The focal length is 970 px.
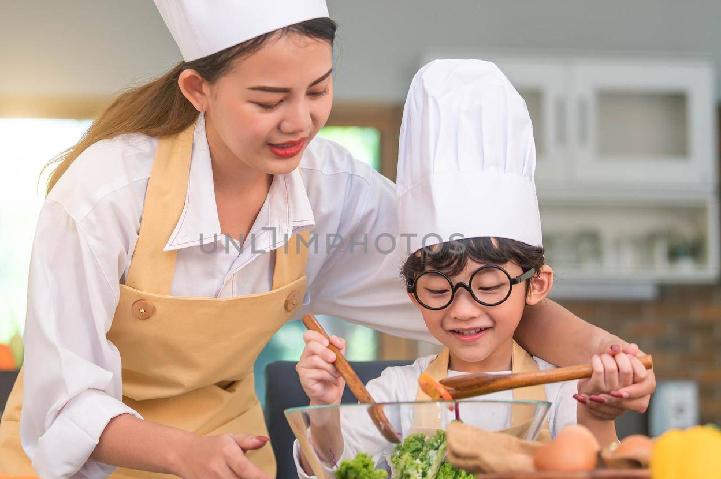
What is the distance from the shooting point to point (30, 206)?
452cm

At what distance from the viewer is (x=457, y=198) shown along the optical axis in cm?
118

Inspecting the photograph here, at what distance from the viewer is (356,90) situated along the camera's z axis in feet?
15.3

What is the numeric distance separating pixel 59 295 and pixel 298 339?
3.45 m

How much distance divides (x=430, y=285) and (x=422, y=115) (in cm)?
22

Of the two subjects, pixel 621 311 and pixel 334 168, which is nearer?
pixel 334 168

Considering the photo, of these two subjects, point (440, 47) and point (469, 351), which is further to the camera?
point (440, 47)

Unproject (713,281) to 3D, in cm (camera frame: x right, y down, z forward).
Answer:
(170, 20, 471)

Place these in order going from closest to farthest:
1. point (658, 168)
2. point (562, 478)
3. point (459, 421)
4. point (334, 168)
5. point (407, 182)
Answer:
point (562, 478), point (459, 421), point (407, 182), point (334, 168), point (658, 168)

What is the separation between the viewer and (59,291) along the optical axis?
1.14 metres

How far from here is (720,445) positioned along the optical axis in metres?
0.59

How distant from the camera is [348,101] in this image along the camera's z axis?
4.64 m

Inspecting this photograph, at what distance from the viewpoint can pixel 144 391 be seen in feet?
4.34

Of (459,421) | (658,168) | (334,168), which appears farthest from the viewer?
(658,168)

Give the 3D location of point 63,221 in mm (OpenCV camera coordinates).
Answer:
(-359, -22, 1159)

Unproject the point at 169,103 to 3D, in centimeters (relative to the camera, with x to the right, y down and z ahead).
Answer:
(-28, -20, 139)

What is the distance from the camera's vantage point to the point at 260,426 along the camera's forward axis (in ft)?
4.96

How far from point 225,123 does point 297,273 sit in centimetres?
30

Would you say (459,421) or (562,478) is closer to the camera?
(562,478)

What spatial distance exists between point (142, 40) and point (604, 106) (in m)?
2.20

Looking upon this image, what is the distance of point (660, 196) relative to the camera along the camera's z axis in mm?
4416

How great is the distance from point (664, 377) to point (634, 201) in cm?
90

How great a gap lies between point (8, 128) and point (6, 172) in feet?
0.69
